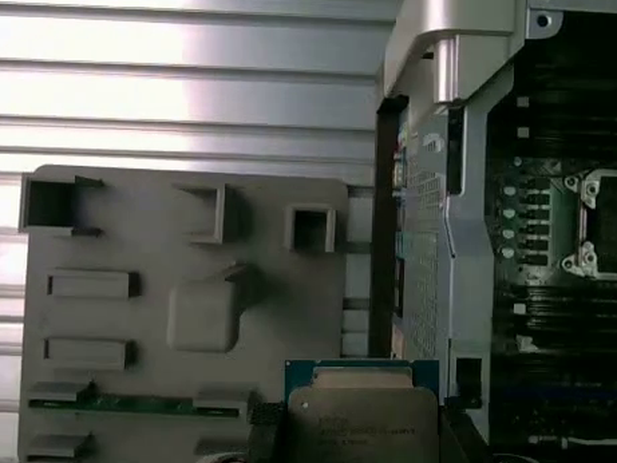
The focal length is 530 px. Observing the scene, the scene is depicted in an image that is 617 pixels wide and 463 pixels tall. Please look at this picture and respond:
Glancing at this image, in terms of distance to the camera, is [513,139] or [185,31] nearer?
[513,139]

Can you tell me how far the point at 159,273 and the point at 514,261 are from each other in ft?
0.792

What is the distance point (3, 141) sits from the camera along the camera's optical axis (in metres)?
0.379

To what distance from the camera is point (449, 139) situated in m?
0.221

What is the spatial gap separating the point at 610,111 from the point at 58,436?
435mm

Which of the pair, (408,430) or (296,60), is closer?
(408,430)

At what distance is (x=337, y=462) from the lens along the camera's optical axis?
0.150 metres

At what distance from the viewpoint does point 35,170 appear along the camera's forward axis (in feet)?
1.221

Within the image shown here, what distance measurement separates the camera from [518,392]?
0.354 metres

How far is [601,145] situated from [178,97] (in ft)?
0.965

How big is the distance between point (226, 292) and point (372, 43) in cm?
23.0

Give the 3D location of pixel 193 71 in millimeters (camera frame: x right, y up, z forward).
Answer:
(-81, 114, 377)

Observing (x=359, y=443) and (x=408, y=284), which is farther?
(x=408, y=284)

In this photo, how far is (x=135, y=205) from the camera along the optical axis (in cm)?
37.0

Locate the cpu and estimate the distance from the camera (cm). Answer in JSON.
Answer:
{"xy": [359, 440], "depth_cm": 15.0}

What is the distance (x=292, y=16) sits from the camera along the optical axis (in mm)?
375

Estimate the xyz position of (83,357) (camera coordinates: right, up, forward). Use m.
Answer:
(-0.150, -0.084, 0.362)

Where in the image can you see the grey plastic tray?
(171, 291)

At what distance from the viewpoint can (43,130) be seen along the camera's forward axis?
379 mm
